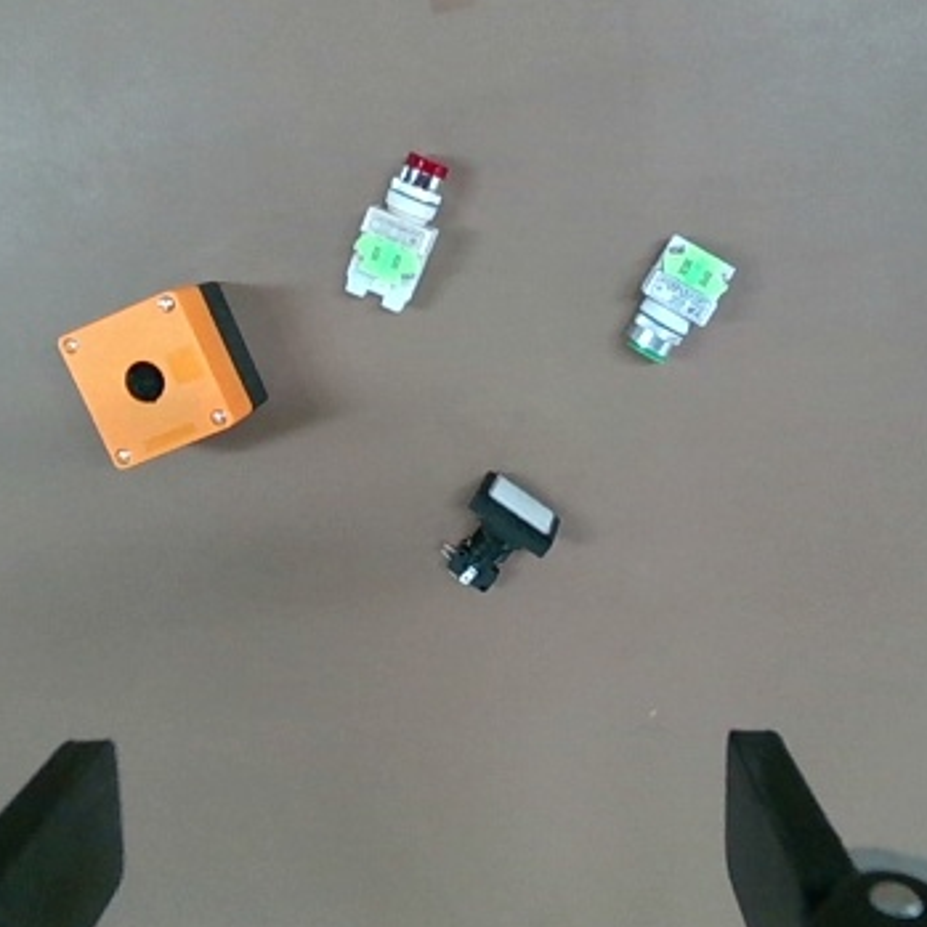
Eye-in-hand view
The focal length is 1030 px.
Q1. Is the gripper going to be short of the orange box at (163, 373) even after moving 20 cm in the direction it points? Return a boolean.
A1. True

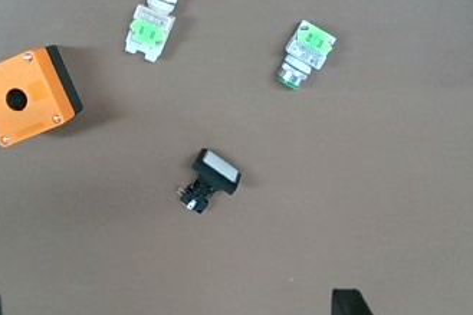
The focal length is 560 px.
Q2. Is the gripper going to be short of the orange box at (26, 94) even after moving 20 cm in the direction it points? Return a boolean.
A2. True

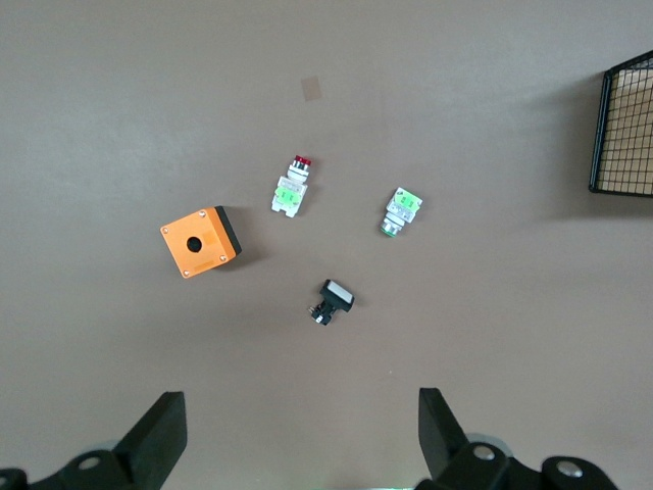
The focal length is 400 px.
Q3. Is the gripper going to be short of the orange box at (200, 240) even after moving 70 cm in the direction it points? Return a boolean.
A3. False

